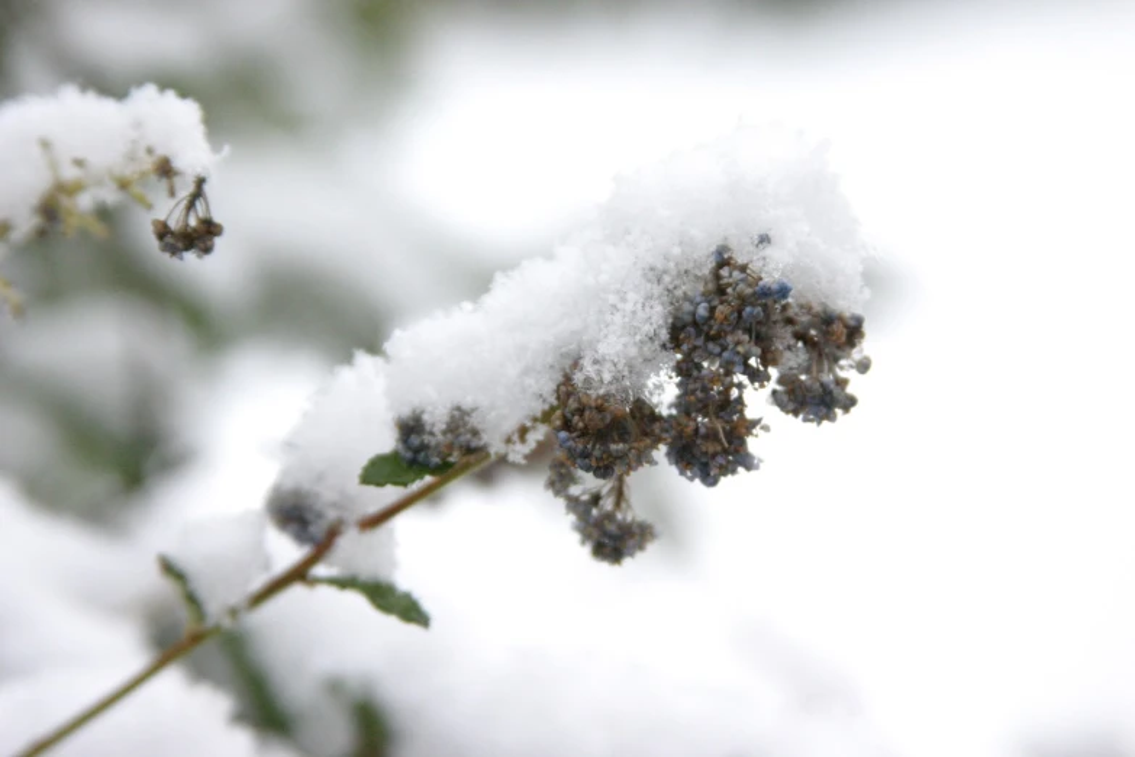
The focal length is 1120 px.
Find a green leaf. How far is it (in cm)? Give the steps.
Pixel: (383, 598)
Endpoints: (310, 579), (428, 617)
Size in the image = sqrt((428 - 310)^2 + (617 - 579)^2) = 124 px
Physical size: about 2.0 cm
Depth = focal length * physical size / size in the image = 1120 * 2.0 / 124 = 18.1 cm
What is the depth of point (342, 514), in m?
0.20
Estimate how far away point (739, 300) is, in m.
0.15
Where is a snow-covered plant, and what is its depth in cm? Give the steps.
Pixel: (558, 374)
Endpoints: (25, 751), (854, 235)
Size in the image = sqrt((854 - 25)^2 + (751 - 235)^2) = 976 px
Physical size: about 14.7 cm
Depth = focal length * physical size / size in the image = 1120 * 14.7 / 976 = 16.9 cm
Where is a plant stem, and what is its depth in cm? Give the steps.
Pixel: (250, 605)
Endpoints: (19, 753), (484, 453)
Size in the image = sqrt((484 - 19)^2 + (753 - 453)^2) = 553 px
Physical size: about 8.9 cm
Depth = focal length * physical size / size in the image = 1120 * 8.9 / 553 = 18.0 cm
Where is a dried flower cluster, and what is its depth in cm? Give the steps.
Pixel: (695, 416)
Endpoints: (408, 460), (860, 316)
Size in the image = sqrt((860 - 408)^2 + (460 - 316)^2) = 474 px
Physical size: about 6.7 cm
Depth = focal length * physical size / size in the image = 1120 * 6.7 / 474 = 15.8 cm
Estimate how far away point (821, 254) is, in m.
0.16
